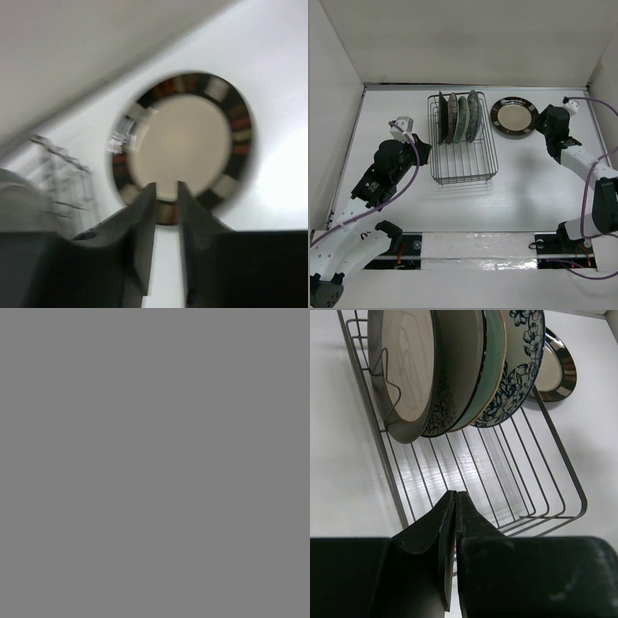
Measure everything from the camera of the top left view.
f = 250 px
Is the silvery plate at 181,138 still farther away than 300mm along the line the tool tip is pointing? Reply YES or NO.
NO

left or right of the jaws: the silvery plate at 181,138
Right

